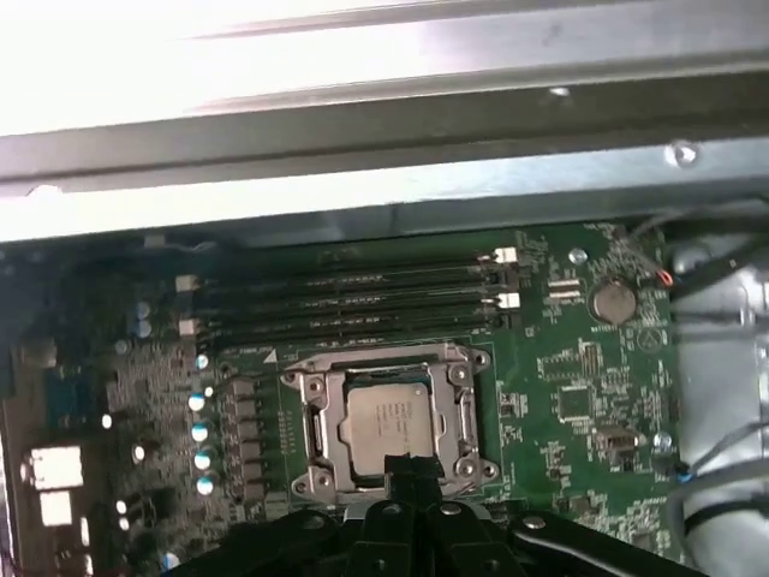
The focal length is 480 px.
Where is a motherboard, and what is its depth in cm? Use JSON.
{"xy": [249, 381], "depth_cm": 23.3}
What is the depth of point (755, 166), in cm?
8.7
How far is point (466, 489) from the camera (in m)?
0.237
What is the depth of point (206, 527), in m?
0.241
